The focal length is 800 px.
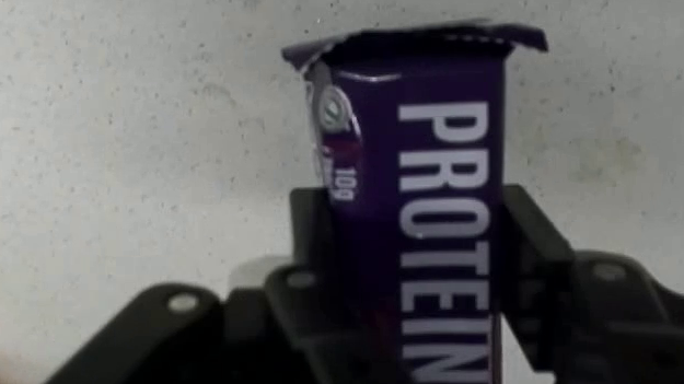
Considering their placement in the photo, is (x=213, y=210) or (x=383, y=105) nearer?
(x=383, y=105)

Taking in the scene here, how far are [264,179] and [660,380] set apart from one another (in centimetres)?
41.9

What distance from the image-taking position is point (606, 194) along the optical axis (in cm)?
52.6

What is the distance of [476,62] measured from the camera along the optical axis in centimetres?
14.5

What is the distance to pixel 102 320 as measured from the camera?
57.8 cm

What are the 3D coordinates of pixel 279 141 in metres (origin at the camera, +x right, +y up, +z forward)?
(-0.039, 0.031, 0.487)

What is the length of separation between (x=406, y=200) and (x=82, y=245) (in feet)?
1.40

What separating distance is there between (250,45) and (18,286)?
25.8 cm

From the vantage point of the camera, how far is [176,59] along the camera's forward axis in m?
0.45

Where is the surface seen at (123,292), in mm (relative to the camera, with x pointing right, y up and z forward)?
(-156, -72, 561)

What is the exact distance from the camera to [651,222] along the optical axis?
0.54 metres

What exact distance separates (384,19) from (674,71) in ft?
0.56

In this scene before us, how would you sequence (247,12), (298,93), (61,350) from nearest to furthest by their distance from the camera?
(247,12)
(298,93)
(61,350)

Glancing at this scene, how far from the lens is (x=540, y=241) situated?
5.68 inches

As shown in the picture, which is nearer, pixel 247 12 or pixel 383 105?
pixel 383 105

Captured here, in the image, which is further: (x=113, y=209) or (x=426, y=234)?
(x=113, y=209)

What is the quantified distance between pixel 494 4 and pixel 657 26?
0.09 metres

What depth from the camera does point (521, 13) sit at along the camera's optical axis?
0.44 metres

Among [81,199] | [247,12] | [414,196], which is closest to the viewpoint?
[414,196]

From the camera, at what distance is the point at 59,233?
0.53 m

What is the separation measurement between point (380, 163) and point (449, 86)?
0.02m

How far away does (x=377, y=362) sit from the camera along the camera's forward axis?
0.10 meters

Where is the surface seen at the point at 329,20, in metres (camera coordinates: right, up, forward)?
(-0.007, 0.095, 0.438)
